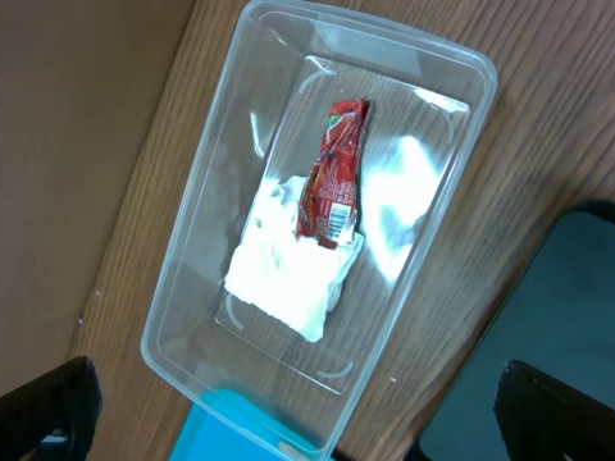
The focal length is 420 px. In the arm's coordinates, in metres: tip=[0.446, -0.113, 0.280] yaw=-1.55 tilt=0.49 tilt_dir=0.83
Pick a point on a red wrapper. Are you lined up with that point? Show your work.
Red wrapper: pixel (327, 219)
Going straight down, the gripper lands at: (418, 240)
Offset right in the picture: about -0.073 m
Offset up in the picture: about 0.019 m
Picture right, in the arm's axes = (cos(yaw), sin(yaw)) = (cos(-1.55), sin(-1.55)) = (0.021, -1.000)
Picture up, in the arm's axes = (-sin(yaw), cos(yaw)) = (1.000, 0.021)
Move = offset right * picture right + offset up * picture up = -0.073 * (0.021, -1.000) + 0.019 * (1.000, 0.021) = (0.017, 0.073) m
Goal = tip + move = (0.446, -0.113) + (0.017, 0.073) = (0.463, -0.040) m
Distance to move = sqrt(0.017^2 + 0.073^2) = 0.075 m
Lined up (within 0.02 m)? 0.075 >= 0.02, so no
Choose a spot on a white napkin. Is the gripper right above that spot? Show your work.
White napkin: pixel (287, 273)
Going straight down, the gripper lands at: (418, 240)
Offset right in the picture: about -0.115 m
Offset up in the picture: about -0.035 m
Picture right, in the arm's axes = (cos(yaw), sin(yaw)) = (cos(-1.55), sin(-1.55)) = (0.021, -1.000)
Picture up, in the arm's axes = (-sin(yaw), cos(yaw)) = (1.000, 0.021)
Move = offset right * picture right + offset up * picture up = -0.115 * (0.021, -1.000) + (-0.035) * (1.000, 0.021) = (-0.037, 0.114) m
Goal = tip + move = (0.446, -0.113) + (-0.037, 0.114) = (0.409, 0.001) m
Distance to move = sqrt((-0.037)^2 + 0.114^2) = 0.120 m
Lined up (within 0.02 m)? 0.120 >= 0.02, so no
